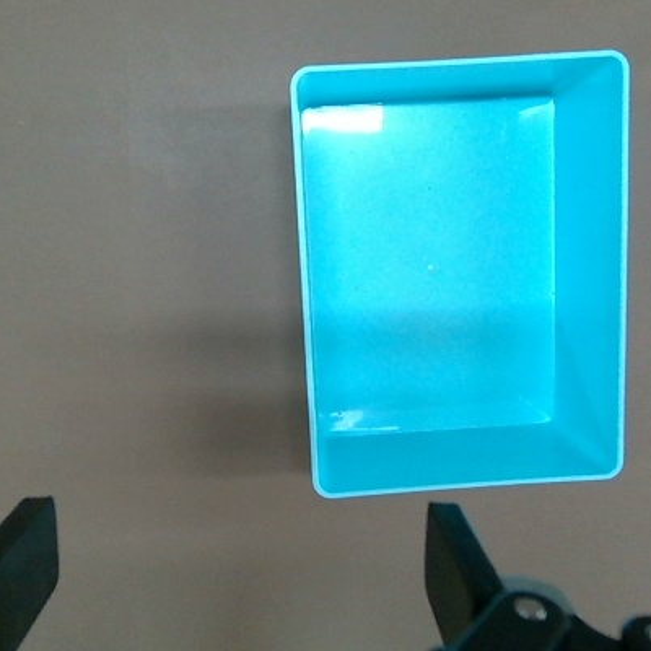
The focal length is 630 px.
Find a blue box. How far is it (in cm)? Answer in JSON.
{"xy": [464, 184], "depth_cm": 55.5}
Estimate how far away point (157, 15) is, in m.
0.531
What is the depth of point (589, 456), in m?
0.525
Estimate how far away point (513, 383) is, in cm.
58.0
